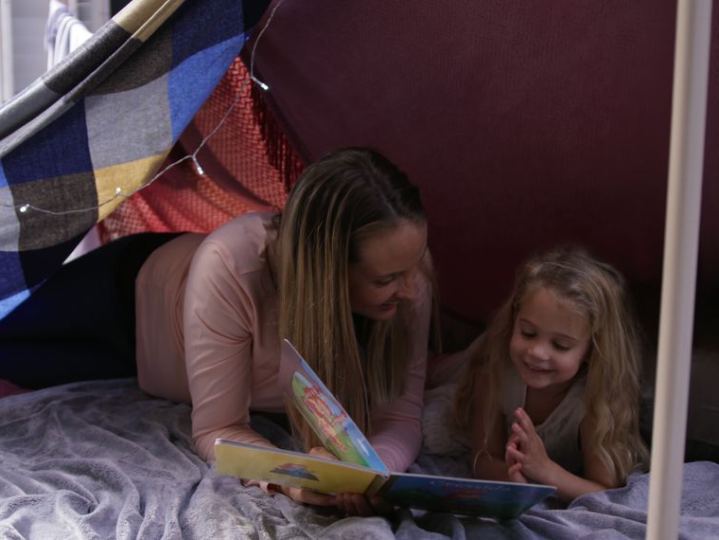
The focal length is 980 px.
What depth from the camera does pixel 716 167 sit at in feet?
4.47

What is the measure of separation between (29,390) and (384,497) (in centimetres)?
76

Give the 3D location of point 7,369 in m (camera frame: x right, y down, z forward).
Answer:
(-0.57, 0.16, 1.60)

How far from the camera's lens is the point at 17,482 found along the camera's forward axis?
3.97 feet

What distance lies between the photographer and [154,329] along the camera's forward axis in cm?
148

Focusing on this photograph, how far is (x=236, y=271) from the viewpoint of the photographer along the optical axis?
124 centimetres

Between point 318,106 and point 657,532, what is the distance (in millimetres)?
1057

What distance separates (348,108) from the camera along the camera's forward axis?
1.59 m

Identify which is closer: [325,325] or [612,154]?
[325,325]

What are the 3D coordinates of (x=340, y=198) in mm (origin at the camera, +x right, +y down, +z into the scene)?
(-22, -82, 1120)

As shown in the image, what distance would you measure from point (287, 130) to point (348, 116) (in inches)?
5.3

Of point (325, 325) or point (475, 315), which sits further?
point (475, 315)

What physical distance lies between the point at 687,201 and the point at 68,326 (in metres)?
1.16

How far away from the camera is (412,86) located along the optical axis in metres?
1.53

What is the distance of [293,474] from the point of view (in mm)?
1019

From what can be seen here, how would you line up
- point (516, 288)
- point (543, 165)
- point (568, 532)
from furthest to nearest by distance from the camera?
point (543, 165)
point (516, 288)
point (568, 532)

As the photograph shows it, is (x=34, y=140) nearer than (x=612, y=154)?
Yes

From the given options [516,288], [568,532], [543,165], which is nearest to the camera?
[568,532]

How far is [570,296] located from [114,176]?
60 cm

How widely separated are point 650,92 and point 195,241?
2.32 feet

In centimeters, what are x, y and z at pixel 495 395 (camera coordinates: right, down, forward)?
(18, 17, 131)

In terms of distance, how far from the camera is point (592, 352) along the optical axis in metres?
1.25

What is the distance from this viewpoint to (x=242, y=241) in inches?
49.6
